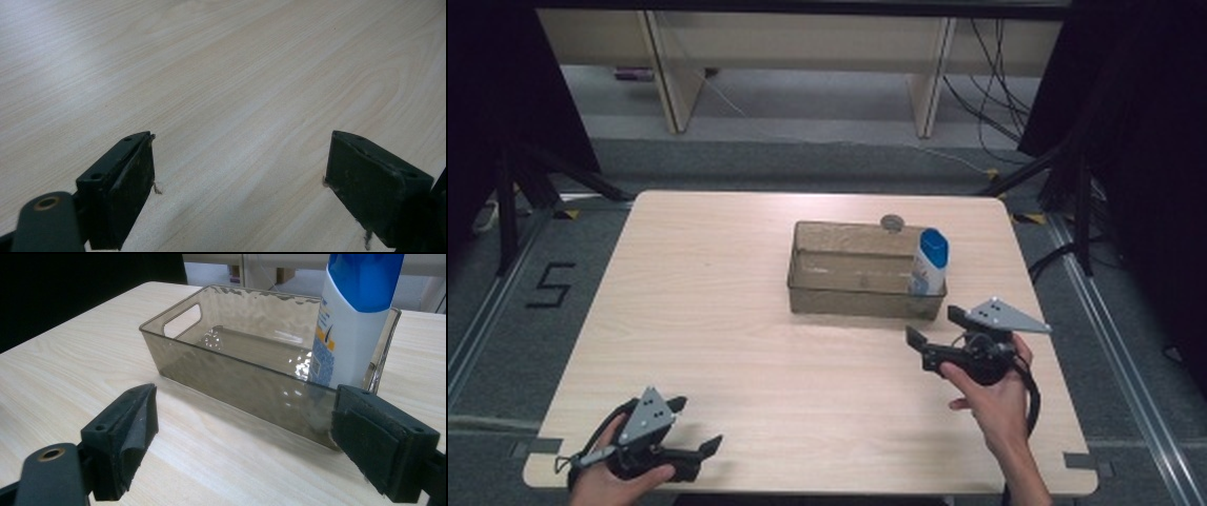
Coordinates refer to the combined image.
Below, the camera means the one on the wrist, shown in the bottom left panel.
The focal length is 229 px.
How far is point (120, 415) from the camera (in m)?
0.07
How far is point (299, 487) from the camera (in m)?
0.20
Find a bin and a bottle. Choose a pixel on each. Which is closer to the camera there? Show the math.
Bin: pixel (221, 366), depth ≈ 23.1 cm
Bottle: pixel (349, 328), depth ≈ 14.5 cm
Compare the depths: 14.5 < 23.1
Closer: bottle
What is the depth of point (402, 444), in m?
0.07
